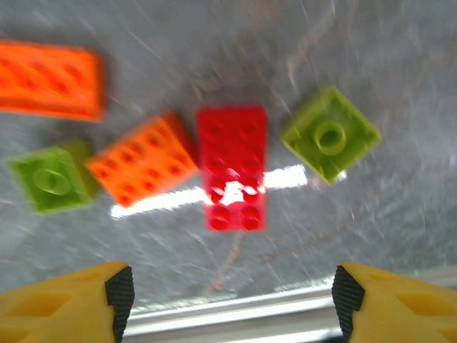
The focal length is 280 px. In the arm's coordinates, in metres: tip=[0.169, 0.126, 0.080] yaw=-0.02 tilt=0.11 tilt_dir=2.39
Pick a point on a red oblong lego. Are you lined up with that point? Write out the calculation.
Red oblong lego: pixel (232, 168)
Where the gripper would land: (240, 202)
Gap right in the image ~ -0.004 m
Gap up in the image ~ 0.019 m
Image right, in the arm's axes = (cos(yaw), sin(yaw)) = (cos(-0.02), sin(-0.02)) = (1.000, -0.020)
Image up, in the arm's axes = (-sin(yaw), cos(yaw)) = (0.020, 1.000)
Move = gap right * image right + gap up * image up = -0.004 * (1.000, -0.020) + 0.019 * (0.020, 1.000) = (-0.004, 0.019) m
Goal = tip + move = (0.169, 0.126) + (-0.004, 0.019) = (0.165, 0.145) m
Length of the move = sqrt((-0.004)**2 + 0.019**2) = 0.019 m
Lined up (within 0.02 m)? 0.019 < 0.02, so yes
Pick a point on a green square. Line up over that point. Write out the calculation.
Green square: pixel (329, 133)
Where the gripper would land: (240, 202)
Gap right in the image ~ 0.039 m
Gap up in the image ~ 0.035 m
Image right, in the arm's axes = (cos(yaw), sin(yaw)) = (cos(-0.02), sin(-0.02)) = (1.000, -0.020)
Image up, in the arm's axes = (-sin(yaw), cos(yaw)) = (0.020, 1.000)
Move = gap right * image right + gap up * image up = 0.039 * (1.000, -0.020) + 0.035 * (0.020, 1.000) = (0.040, 0.034) m
Goal = tip + move = (0.169, 0.126) + (0.040, 0.034) = (0.209, 0.160) m
Length of the move = sqrt(0.040**2 + 0.034**2) = 0.052 m
Lined up before moving (within 0.02 m)? 0.052 >= 0.02, so no
